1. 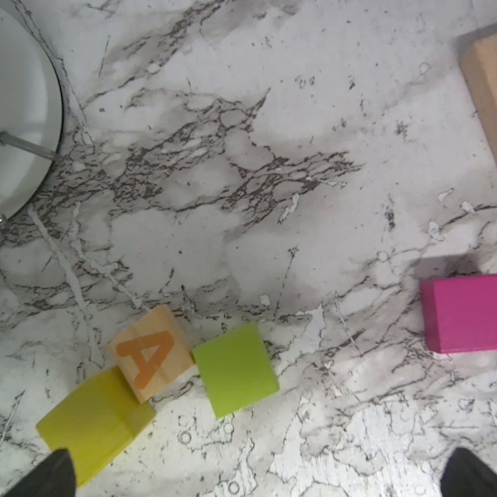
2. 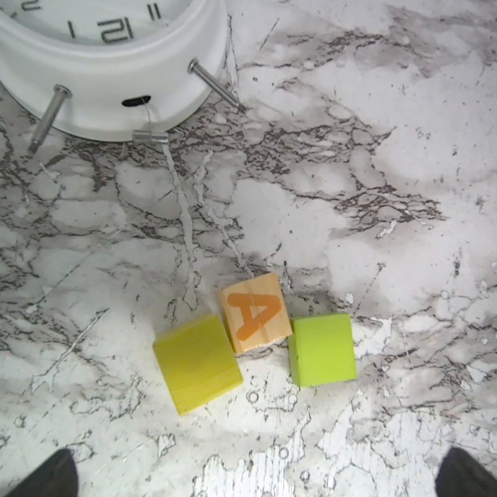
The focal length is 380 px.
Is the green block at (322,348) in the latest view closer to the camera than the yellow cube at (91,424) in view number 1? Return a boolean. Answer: False
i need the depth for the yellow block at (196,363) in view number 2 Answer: 15.7 cm
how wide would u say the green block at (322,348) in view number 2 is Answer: 3.2 cm
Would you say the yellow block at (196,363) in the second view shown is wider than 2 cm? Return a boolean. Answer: True
